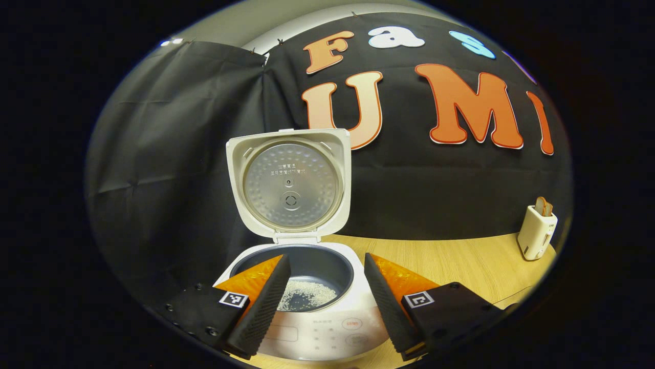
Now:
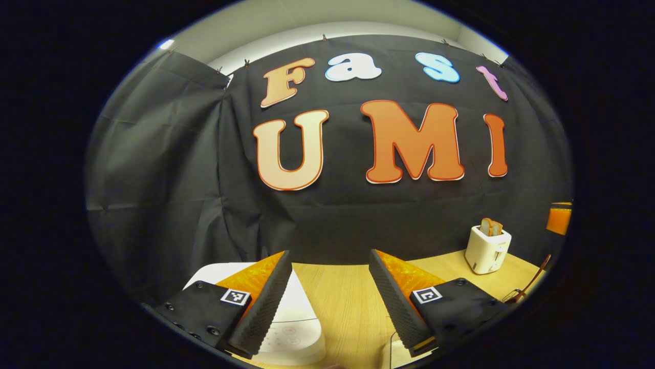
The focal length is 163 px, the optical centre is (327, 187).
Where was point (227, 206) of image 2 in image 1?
hidden
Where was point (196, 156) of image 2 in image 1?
[243, 129]
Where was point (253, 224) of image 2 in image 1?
hidden
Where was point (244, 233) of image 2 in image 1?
hidden
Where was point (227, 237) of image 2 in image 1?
hidden
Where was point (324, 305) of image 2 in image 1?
hidden
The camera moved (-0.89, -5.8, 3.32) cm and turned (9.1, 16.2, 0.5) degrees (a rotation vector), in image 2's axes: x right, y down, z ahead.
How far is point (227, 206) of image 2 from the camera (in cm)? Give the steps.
In image 1: hidden, so can't triangulate
Depth by eye ~ 61.5 cm
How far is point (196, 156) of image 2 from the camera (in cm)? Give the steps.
In image 1: (243, 129)
Lens distortion: too large to triangulate
Depth by eye ~ 52.6 cm
